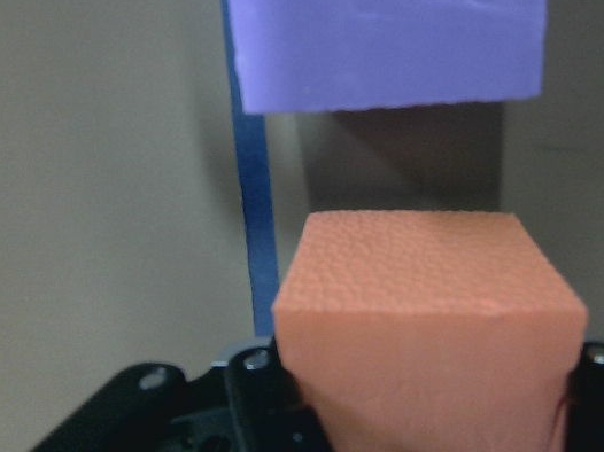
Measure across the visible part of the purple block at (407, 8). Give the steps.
True span ≈ 5.7 cm
Edges: (227, 8), (546, 8)
Span in pixels = 546 - 227 = 319 px
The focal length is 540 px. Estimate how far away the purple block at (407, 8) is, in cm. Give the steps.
Distance = focal length * true span / span in pixels = 540 * 5.7 / 319 = 9.6 cm
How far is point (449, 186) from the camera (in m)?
0.172
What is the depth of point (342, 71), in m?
0.098
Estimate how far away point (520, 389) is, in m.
0.089
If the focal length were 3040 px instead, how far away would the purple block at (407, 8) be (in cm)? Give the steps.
Distance = focal length * true span / span in pixels = 3040 * 5.7 / 319 = 54.3 cm
